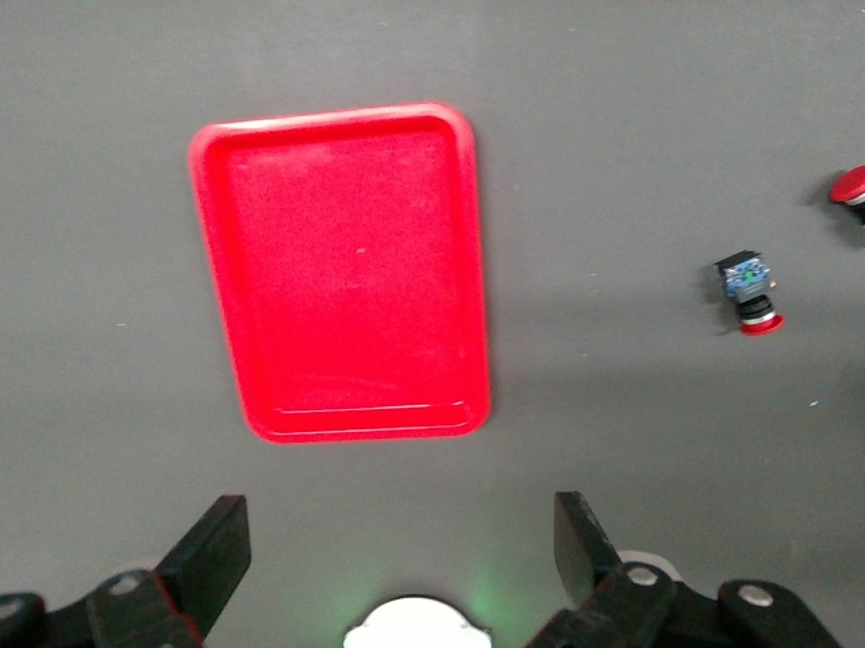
pixel of the red tray:
345,269
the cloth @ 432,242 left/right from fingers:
Not in frame
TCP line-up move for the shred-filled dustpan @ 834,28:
Not in view
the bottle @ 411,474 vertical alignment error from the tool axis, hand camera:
Not in frame
